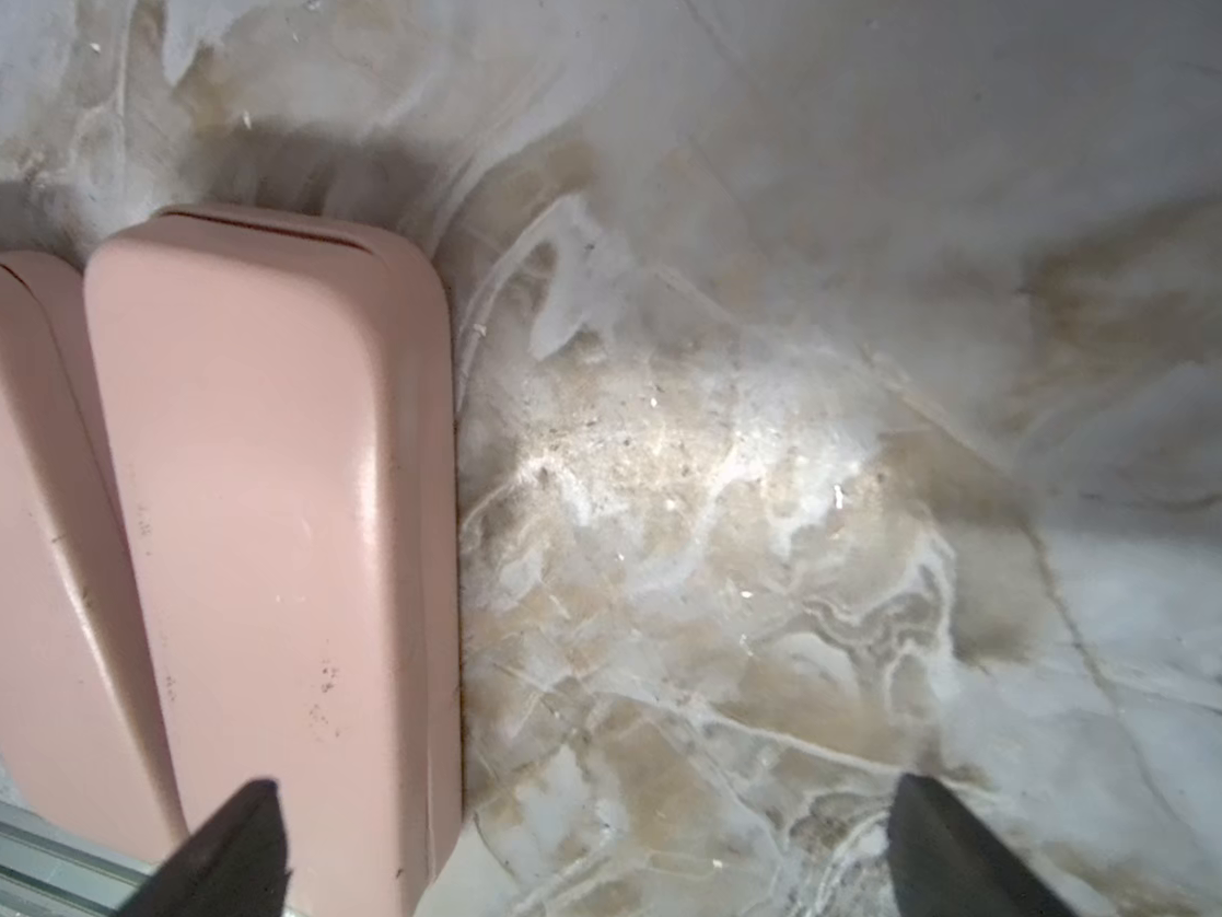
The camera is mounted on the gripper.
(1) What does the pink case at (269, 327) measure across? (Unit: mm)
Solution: 69 mm
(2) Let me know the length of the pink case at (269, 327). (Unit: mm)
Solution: 162 mm
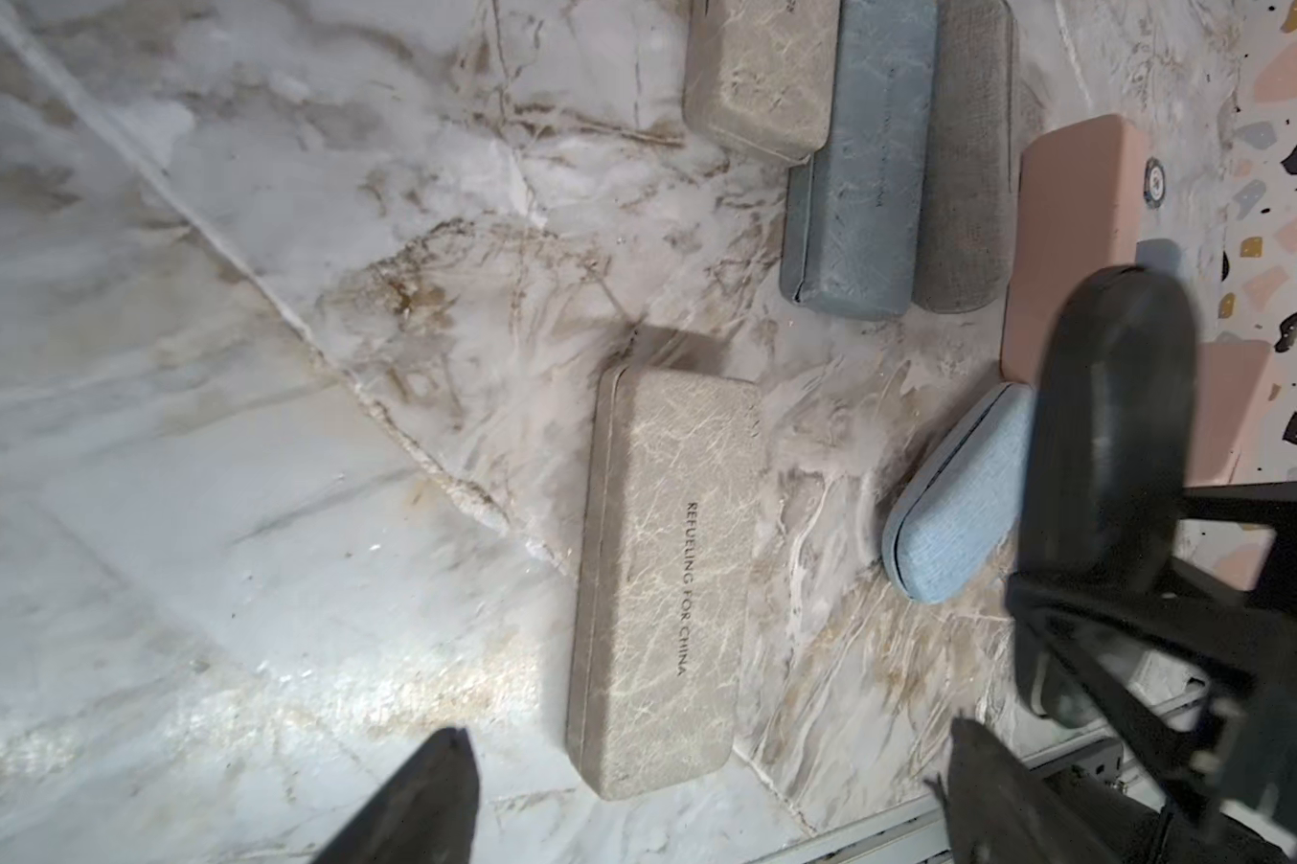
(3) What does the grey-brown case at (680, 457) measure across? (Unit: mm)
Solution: 70 mm
